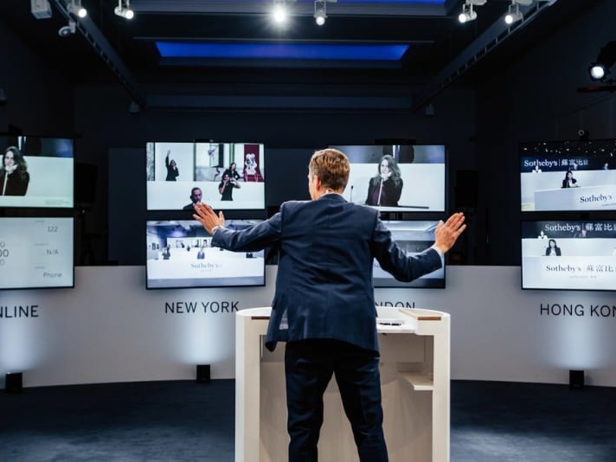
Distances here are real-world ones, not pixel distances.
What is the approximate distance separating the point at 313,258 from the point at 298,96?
9591 millimetres

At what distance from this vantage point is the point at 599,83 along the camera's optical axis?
7938 mm

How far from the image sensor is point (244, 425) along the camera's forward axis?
8.98 ft

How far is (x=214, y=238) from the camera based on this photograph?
2596mm

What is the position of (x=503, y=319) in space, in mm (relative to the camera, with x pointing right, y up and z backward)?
(1781, -809, -6024)

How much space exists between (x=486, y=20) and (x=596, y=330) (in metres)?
4.62

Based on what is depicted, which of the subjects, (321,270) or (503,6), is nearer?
(321,270)

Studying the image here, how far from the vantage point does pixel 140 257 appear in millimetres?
10792

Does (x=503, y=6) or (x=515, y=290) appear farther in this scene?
(x=503, y=6)

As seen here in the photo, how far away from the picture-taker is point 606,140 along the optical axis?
5.74 m

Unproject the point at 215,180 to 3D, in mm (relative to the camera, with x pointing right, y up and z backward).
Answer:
(-807, 443, -5794)

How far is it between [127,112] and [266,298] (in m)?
7.19

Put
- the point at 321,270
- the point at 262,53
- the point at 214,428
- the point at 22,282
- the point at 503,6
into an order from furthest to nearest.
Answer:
the point at 262,53
the point at 503,6
the point at 22,282
the point at 214,428
the point at 321,270

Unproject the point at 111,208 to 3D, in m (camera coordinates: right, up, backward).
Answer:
(-3.14, 0.35, -10.57)

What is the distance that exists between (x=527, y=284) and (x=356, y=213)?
388cm

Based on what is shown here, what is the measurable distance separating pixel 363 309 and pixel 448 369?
0.57 meters

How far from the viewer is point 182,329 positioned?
5.96 meters

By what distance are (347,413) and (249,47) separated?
27.7 feet

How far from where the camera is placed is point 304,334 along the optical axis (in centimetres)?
230

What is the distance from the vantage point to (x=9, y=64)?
8.83 meters

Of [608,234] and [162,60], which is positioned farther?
[162,60]

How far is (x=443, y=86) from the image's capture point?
9823 mm

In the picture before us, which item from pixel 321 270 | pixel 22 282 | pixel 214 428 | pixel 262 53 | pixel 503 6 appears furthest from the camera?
pixel 262 53
